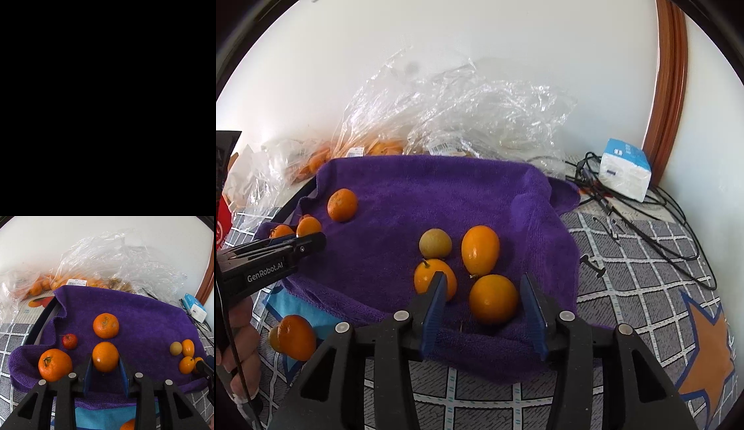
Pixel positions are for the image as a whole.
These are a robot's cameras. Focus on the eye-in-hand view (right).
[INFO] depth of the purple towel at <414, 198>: 23.6 centimeters
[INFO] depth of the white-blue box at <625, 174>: 25.2 centimeters
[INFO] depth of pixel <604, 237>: 19.6 centimeters
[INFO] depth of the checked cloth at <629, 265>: 16.9 centimeters
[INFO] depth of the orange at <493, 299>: 11.7 centimeters
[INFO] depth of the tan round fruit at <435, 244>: 16.1 centimeters
